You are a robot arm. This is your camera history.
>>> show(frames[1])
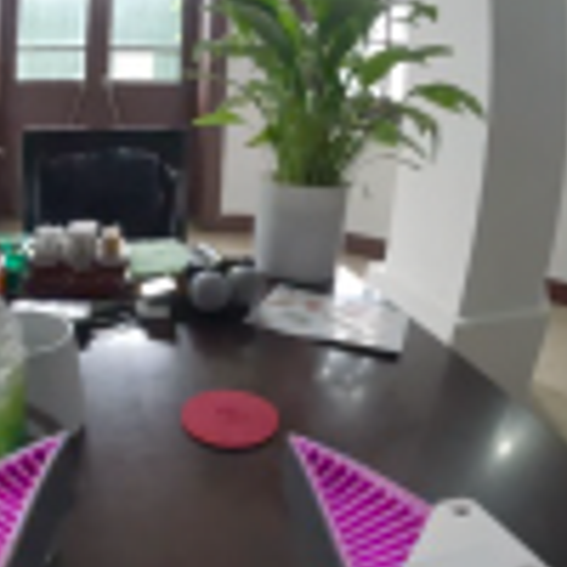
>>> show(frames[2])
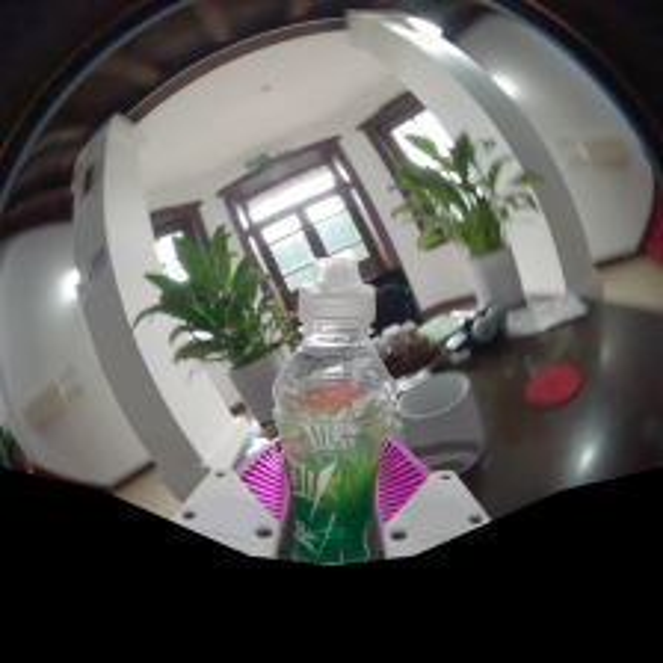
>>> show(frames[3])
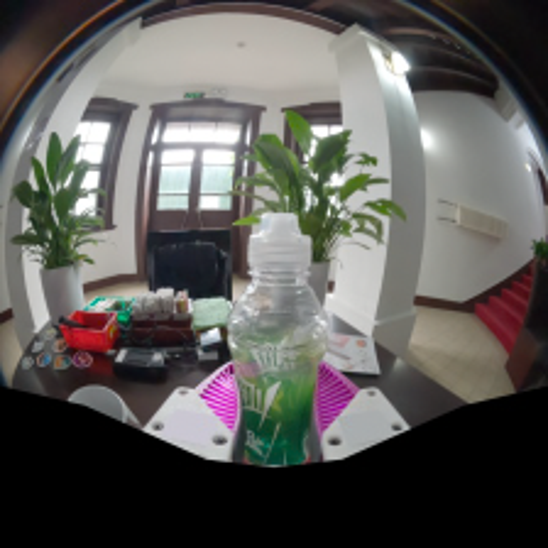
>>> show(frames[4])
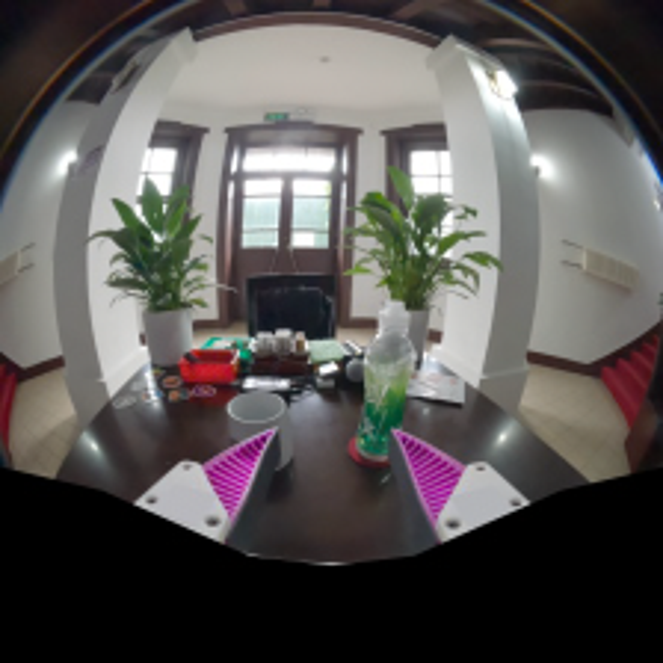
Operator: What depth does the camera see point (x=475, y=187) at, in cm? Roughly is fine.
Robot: 112 centimetres
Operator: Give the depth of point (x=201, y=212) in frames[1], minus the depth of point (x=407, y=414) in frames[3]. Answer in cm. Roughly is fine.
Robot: 341 centimetres
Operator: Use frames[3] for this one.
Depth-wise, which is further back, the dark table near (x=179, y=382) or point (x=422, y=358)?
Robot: point (x=422, y=358)
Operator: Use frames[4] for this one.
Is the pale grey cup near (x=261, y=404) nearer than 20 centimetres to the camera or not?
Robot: no
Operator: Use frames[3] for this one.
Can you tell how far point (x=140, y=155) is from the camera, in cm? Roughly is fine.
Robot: 243 centimetres
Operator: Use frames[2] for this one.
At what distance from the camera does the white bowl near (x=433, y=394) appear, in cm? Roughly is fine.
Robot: 29 centimetres
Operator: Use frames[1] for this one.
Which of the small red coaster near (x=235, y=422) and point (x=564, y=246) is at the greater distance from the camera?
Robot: point (x=564, y=246)
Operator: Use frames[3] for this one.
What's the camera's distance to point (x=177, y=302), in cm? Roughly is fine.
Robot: 44 centimetres
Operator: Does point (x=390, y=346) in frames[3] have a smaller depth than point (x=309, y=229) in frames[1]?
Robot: no
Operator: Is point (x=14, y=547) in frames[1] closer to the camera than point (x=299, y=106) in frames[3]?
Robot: yes
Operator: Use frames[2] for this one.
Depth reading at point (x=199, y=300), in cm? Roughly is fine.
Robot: 57 centimetres
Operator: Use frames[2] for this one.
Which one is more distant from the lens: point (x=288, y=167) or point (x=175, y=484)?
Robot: point (x=288, y=167)
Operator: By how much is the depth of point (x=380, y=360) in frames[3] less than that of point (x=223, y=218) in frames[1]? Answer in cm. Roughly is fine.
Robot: 330 centimetres
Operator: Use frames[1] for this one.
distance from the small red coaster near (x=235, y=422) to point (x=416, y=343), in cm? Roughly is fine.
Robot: 30 centimetres
